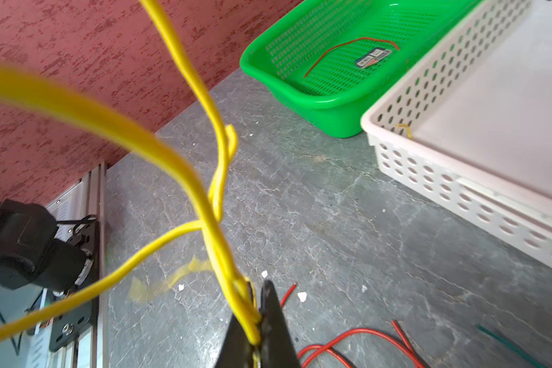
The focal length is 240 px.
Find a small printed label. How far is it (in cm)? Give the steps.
Pixel: (377, 53)
Opposite edges: (358, 67), (385, 48)
Size in pixels = √((385 − 358)² + (67 − 48)²) = 33 px
True size ≈ 5.5 cm
Depth = focal length × true size / size in pixels = 240 × 5.5 / 33 = 40.0 cm
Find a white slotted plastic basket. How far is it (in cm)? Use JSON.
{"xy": [497, 101], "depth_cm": 27.6}
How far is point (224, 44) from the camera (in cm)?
65.2
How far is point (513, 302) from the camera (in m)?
0.182
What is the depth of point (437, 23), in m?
0.255
